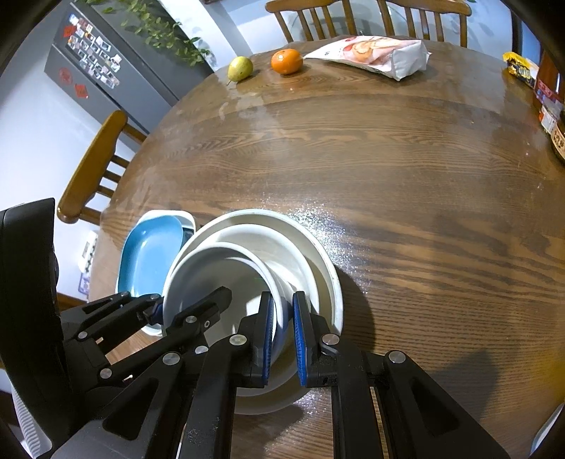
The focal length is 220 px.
> How far off is point (x=150, y=199) from whoever took this picture (inches)? Reply in plain English.
13.1 inches.
> How far away from the viewer does point (x=418, y=212) sit (inches)? Reply in plain English.
I'd estimate 6.4 inches.
> what depth is point (x=176, y=306) at
Answer in inches. Reply in plain English.
Estimated at 5.0 inches.
> Which sits in front relative to the camera, point (x=331, y=348) or point (x=277, y=400)? Reply in plain English.
Point (x=331, y=348) is closest.
> How much is the distance from point (x=202, y=65) to point (x=176, y=306) (inches)? Reply in plain English.
Estimated: 61.9 inches.
> Tell me how far into the scene point (x=114, y=140) sits, measured from the camera. Answer in inches. Reply in plain English.
It's 19.7 inches away.
> Is point (x=202, y=65) less than 30 inches away from where the picture was taken?
no
> Estimate the real-world distance between point (x=331, y=348) and point (x=418, y=212). Answer in inches. Reply in plain English.
roughly 5.9 inches
